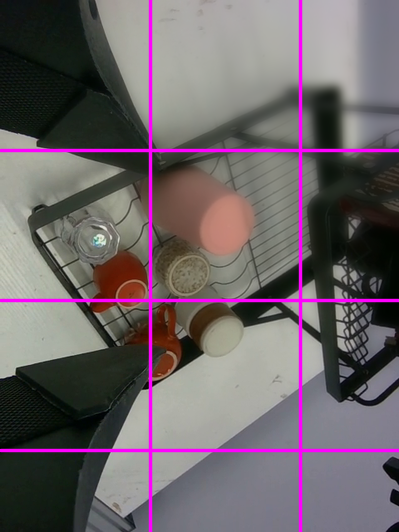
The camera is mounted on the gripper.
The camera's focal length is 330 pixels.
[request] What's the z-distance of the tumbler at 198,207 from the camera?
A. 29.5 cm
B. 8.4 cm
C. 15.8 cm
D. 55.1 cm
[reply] A
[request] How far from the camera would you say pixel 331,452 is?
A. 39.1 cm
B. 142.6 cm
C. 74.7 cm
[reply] C
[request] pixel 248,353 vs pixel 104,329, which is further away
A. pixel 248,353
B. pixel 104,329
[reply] A
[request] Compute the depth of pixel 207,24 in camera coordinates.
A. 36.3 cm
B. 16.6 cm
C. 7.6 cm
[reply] A
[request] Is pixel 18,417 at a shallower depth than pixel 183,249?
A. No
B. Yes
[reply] B
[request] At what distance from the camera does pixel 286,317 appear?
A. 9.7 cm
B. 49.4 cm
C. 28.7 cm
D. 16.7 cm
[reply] B
